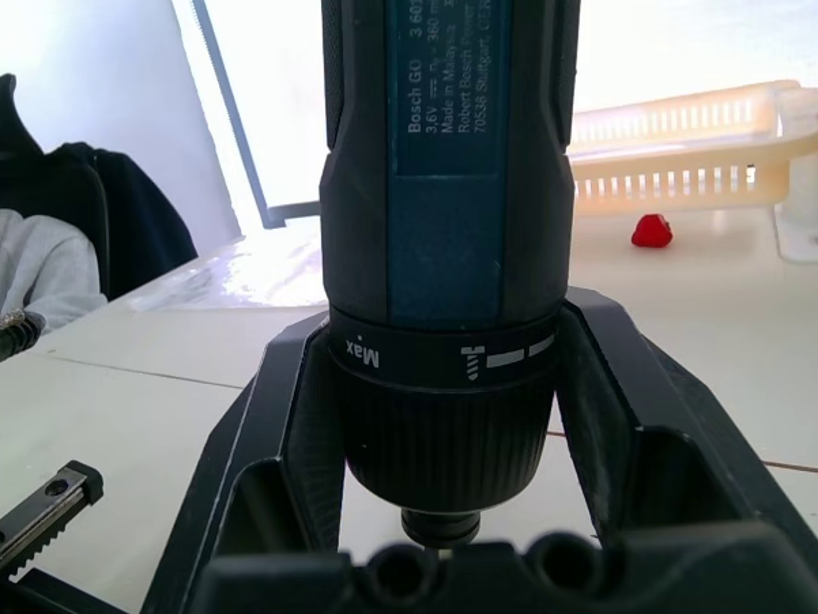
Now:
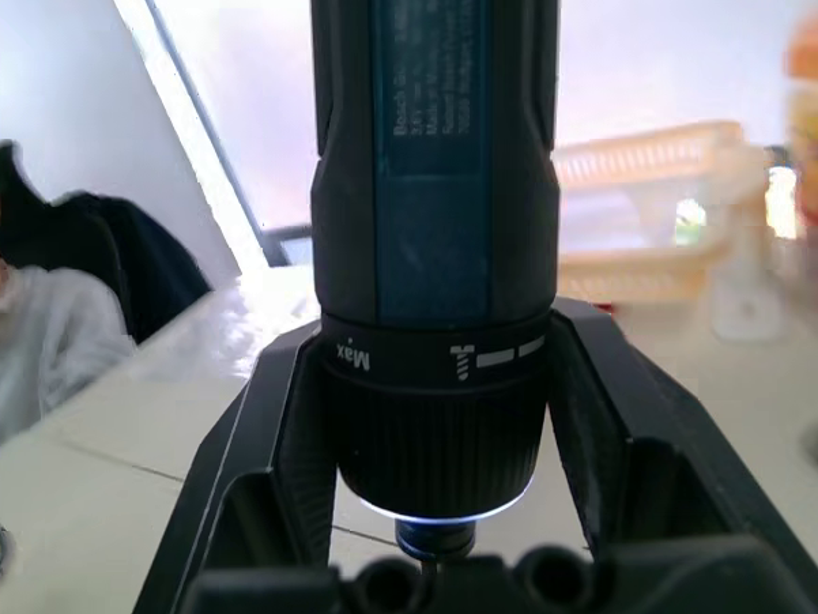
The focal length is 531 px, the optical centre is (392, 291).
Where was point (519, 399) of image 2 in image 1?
on the gripper
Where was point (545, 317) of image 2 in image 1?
on the gripper
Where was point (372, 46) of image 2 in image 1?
on the gripper
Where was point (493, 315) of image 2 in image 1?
on the gripper
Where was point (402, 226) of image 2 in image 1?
moved
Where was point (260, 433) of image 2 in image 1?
on the gripper
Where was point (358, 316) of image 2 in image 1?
on the gripper
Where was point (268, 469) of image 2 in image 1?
on the gripper
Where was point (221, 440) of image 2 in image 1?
on the gripper
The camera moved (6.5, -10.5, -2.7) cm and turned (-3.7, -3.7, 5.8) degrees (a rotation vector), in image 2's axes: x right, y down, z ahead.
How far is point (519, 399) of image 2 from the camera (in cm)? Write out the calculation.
Same point in image 1: it moves with the camera, so can't triangulate
Depth by eye: about 7.9 cm
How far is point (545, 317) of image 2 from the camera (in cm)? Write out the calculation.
Same point in image 1: it moves with the camera, so can't triangulate
Depth by eye: about 7.8 cm
